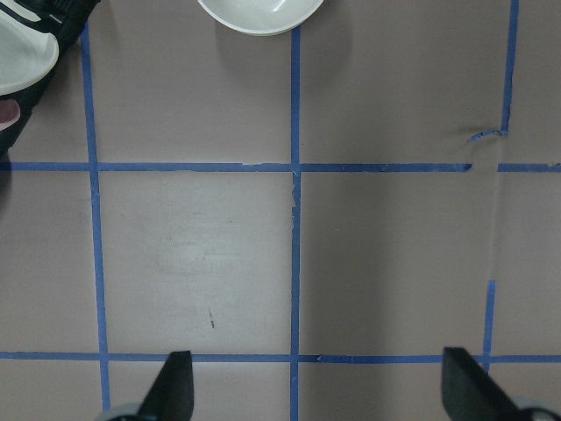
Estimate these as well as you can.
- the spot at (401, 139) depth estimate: 0.471 m.
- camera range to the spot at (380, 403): 0.519 m.
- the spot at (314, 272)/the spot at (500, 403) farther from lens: The spot at (314, 272).
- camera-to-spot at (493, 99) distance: 0.463 m.
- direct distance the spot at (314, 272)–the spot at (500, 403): 0.386 m.
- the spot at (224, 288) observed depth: 0.498 m.
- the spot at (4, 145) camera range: 0.459 m.
